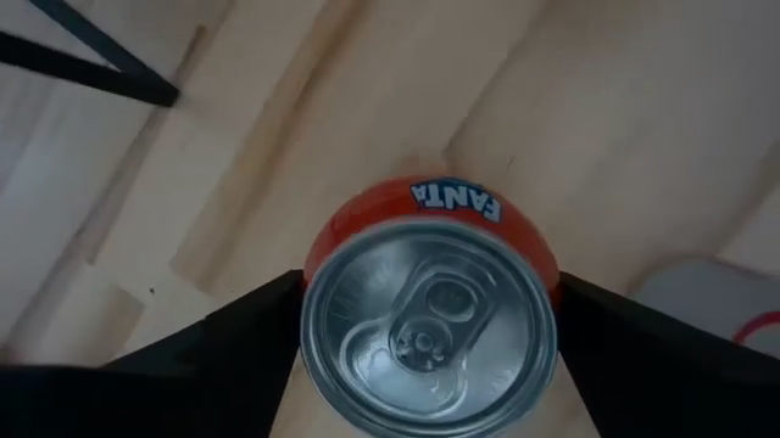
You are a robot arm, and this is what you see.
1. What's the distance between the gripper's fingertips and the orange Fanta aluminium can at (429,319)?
roughly 22 mm
